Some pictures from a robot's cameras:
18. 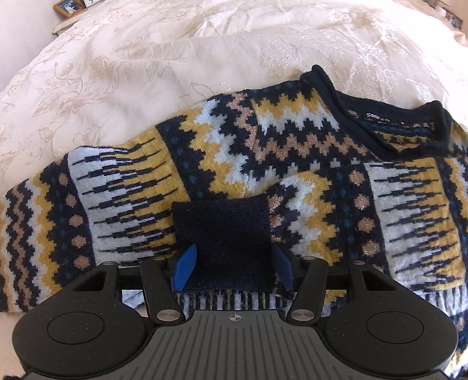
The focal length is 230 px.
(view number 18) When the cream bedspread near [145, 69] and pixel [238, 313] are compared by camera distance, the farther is the cream bedspread near [145, 69].
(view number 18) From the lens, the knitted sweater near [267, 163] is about 15.6 cm away.
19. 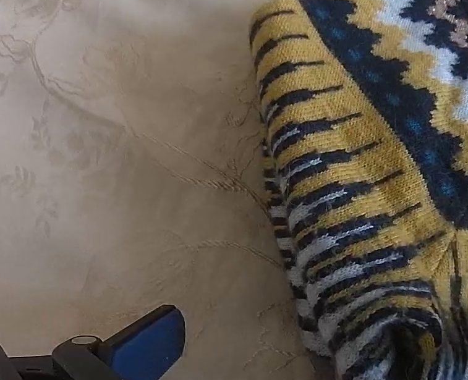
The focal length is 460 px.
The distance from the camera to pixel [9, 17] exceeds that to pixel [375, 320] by 9.0 cm.
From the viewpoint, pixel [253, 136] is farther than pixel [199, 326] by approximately 3.1 cm.
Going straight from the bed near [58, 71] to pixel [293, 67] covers 10.8 cm.
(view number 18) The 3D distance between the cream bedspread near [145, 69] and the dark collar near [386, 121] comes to 24.8 cm.
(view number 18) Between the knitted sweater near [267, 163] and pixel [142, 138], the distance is 9.9 cm.
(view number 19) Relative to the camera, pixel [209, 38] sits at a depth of 19.7 cm.
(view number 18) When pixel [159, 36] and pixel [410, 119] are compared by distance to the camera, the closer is pixel [410, 119].
